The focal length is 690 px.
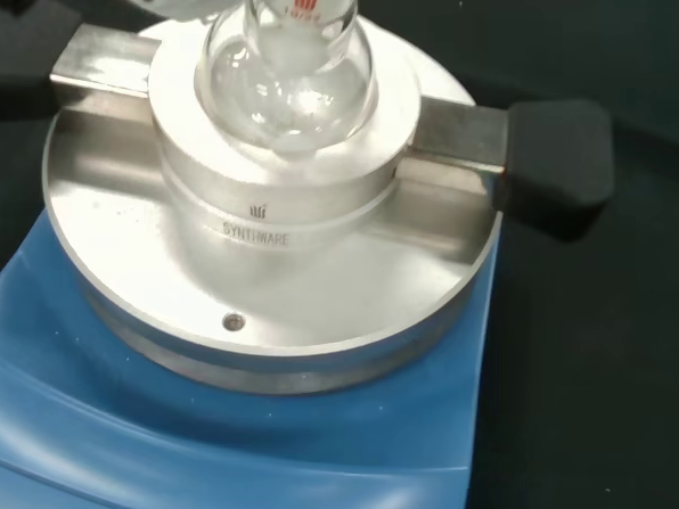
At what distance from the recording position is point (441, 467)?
21.0 cm

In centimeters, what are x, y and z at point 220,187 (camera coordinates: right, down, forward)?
(-3.3, -1.9, 19.4)

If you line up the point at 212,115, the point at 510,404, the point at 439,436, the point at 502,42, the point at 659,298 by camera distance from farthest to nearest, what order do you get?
the point at 502,42, the point at 659,298, the point at 510,404, the point at 439,436, the point at 212,115

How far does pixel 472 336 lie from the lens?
0.237m

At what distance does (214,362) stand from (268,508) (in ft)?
0.144

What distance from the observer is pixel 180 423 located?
0.211m

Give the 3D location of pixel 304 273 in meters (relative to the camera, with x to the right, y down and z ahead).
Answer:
(-0.010, 0.006, 0.207)

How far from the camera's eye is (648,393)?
0.954 feet

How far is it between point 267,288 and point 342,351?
29 millimetres

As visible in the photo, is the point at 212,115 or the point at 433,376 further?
the point at 433,376

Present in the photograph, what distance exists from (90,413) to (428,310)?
0.343 feet

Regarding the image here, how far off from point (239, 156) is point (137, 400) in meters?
0.082

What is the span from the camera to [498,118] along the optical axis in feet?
0.727

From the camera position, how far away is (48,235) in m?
0.241

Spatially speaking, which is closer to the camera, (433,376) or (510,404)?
(433,376)

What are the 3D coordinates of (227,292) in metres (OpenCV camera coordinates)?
(-0.032, 0.011, 0.201)

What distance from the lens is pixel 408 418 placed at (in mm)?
218

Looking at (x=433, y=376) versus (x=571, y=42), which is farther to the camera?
(x=571, y=42)

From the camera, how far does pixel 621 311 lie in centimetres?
31.2

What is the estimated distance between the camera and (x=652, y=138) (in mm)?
377

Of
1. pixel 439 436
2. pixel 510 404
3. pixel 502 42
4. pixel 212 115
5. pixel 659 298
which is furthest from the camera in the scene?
pixel 502 42

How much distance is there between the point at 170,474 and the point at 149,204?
3.15 inches

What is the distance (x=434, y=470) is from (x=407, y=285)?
0.185ft
